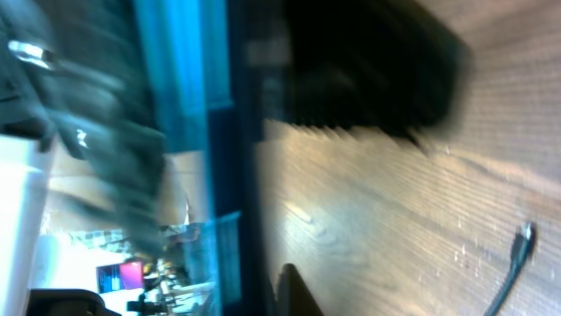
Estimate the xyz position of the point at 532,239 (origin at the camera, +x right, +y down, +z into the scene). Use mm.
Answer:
(180, 58, 235)

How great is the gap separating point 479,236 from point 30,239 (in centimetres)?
32.7

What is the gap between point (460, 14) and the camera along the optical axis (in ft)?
0.92

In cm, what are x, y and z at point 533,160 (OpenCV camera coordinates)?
(17.9, 0.1, 23.4)

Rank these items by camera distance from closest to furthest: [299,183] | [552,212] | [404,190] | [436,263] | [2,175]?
[2,175] → [552,212] → [436,263] → [404,190] → [299,183]

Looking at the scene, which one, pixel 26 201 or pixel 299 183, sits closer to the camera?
pixel 26 201

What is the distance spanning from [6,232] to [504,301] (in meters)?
0.35

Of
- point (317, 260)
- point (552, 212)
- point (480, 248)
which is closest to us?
point (552, 212)

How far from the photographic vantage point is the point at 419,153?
321mm

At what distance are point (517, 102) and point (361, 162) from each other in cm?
17.9

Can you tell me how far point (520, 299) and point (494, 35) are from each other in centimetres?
20.0

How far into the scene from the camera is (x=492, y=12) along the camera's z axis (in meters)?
0.26

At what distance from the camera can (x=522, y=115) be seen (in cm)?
23.9

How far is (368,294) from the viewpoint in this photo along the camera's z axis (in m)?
0.39

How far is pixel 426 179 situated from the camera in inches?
12.40

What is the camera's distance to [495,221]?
258 millimetres

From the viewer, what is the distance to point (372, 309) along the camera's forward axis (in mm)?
386

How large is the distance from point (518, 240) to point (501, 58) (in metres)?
0.14

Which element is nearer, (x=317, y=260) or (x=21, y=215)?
(x=21, y=215)

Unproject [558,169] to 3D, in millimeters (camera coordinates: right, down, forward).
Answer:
(186, 7, 221)

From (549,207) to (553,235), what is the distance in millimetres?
19

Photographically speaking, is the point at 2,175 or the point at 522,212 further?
the point at 522,212

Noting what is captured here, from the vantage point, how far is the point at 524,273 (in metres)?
0.24
